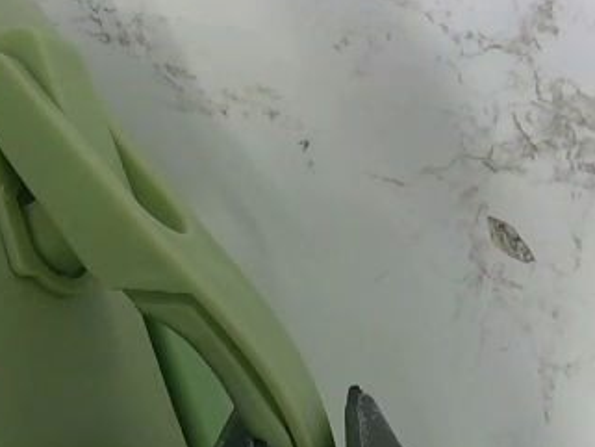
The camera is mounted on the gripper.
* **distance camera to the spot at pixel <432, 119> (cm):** 17.7
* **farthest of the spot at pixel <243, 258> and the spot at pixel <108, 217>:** spot at pixel <243, 258>
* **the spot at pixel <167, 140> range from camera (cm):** 20.6
